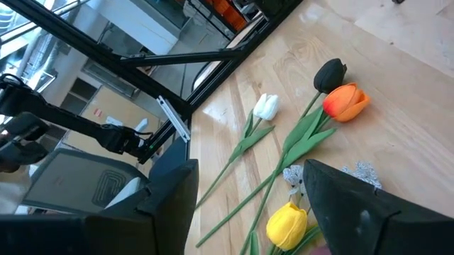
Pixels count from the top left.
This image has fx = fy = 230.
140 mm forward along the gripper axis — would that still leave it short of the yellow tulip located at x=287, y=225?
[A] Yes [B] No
B
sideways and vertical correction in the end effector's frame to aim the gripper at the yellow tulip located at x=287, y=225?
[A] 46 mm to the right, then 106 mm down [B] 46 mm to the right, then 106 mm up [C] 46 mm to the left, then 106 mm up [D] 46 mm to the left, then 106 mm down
A
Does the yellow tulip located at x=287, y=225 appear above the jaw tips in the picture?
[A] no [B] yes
A
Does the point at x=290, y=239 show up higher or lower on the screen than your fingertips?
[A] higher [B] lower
B
